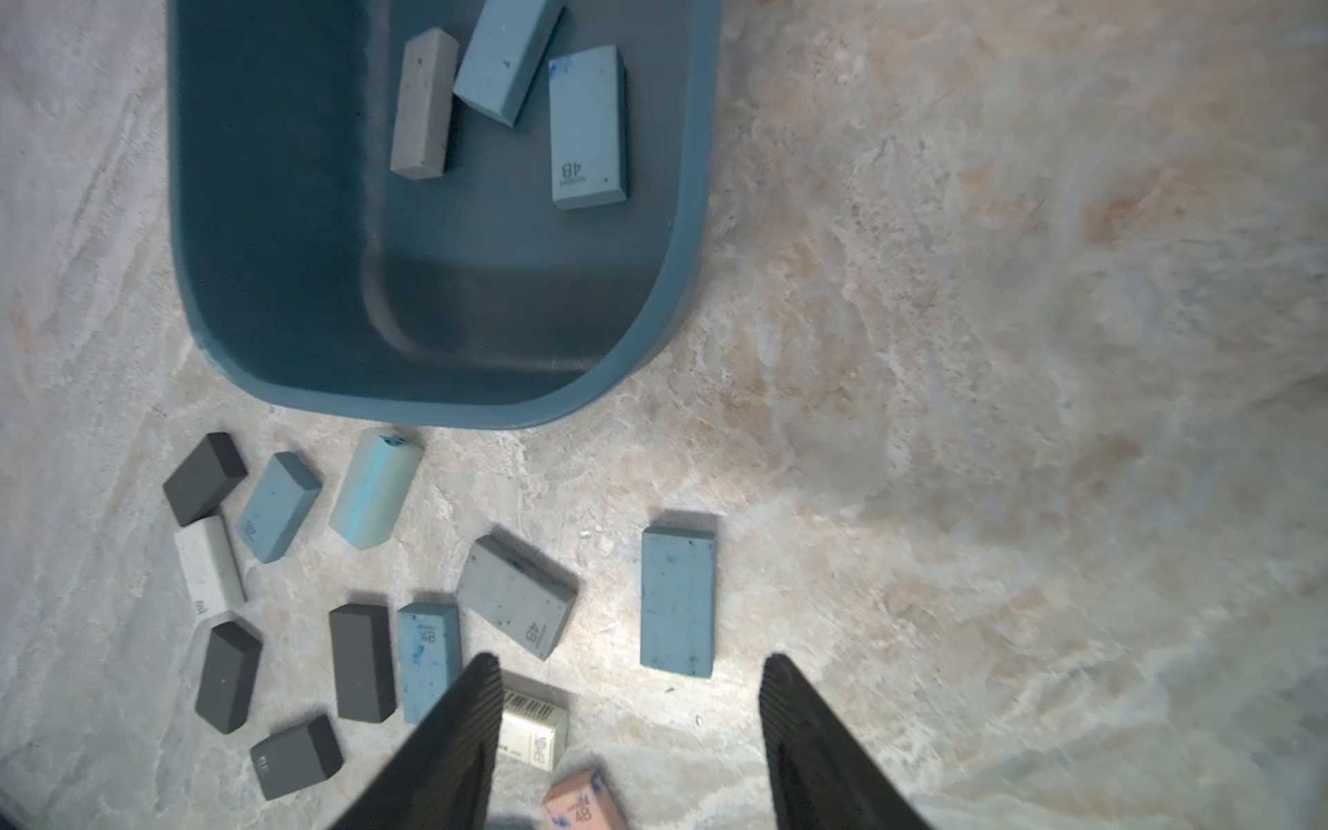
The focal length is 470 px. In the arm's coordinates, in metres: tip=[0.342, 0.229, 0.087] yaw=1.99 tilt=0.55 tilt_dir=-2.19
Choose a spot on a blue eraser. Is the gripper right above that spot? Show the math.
Blue eraser: at (679, 600)
Spot straight below the gripper: (694, 576)
Error right in the picture ≈ -0.005 m
Error up in the picture ≈ -0.009 m
Picture right, in the arm's axes = (cos(yaw), sin(yaw)) = (cos(1.99), sin(1.99)) = (-0.407, 0.913)
Picture up, in the arm's axes = (-sin(yaw), cos(yaw)) = (-0.913, -0.407)
Move = error right * picture right + error up * picture up = -0.005 * (-0.407, 0.913) + (-0.009) * (-0.913, -0.407) = (0.010, -0.001) m
New position = tip + move = (0.342, 0.229) + (0.010, -0.001) = (0.352, 0.228) m
Distance to move = sqrt(0.010^2 + (-0.001)^2) = 0.010 m
Lined up (within 0.02 m)? 0.010 < 0.02, so yes
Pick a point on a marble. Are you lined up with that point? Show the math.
Marble: at (935, 430)
Spot straight below the gripper: (694, 576)
Error right in the picture ≈ 0.073 m
Error up in the picture ≈ 0.048 m
Picture right, in the arm's axes = (cos(yaw), sin(yaw)) = (cos(1.99), sin(1.99)) = (-0.407, 0.913)
Picture up, in the arm's axes = (-sin(yaw), cos(yaw)) = (-0.913, -0.407)
Move = error right * picture right + error up * picture up = 0.073 * (-0.407, 0.913) + 0.048 * (-0.913, -0.407) = (-0.074, 0.047) m
New position = tip + move = (0.342, 0.229) + (-0.074, 0.047) = (0.268, 0.276) m
Distance to move = sqrt((-0.074)^2 + 0.047^2) = 0.088 m
Lined up (within 0.02 m)? 0.088 >= 0.02, so no
